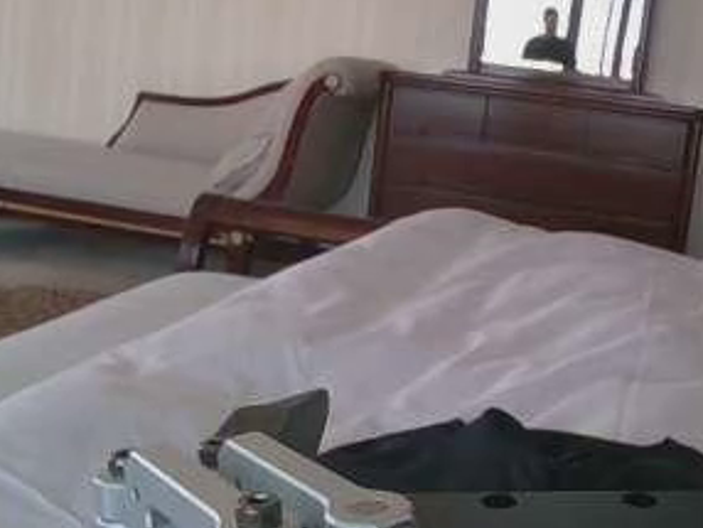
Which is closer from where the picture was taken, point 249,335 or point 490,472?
point 490,472

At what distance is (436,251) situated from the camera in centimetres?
153.5

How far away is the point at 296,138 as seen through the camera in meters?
3.303

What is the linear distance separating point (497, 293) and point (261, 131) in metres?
2.323

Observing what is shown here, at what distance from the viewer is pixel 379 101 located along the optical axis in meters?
3.480

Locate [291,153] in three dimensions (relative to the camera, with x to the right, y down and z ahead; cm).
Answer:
(-19.6, -37.5, 332.0)

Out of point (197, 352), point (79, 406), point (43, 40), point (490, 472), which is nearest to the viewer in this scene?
point (490, 472)

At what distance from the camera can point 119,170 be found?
12.399 feet

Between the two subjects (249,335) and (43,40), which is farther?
(43,40)

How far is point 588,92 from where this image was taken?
323.9cm

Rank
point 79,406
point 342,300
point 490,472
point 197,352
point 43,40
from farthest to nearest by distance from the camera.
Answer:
point 43,40, point 342,300, point 197,352, point 79,406, point 490,472

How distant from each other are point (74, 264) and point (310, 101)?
3.752 feet

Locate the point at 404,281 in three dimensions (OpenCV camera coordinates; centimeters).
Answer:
(7.4, 2.3, 133.3)

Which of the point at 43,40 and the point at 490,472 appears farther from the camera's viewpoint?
the point at 43,40

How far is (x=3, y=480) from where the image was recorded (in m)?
0.628

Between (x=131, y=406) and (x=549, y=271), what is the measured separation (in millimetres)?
842

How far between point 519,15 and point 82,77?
6.254ft

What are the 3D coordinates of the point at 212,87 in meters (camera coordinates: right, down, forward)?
(-0.571, -0.743, 4.140)

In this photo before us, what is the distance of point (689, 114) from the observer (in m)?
3.126

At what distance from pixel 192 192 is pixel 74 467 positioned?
2.943 metres

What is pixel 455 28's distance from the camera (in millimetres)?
3784

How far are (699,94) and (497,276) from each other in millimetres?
2481

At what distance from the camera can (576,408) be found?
34.84 inches
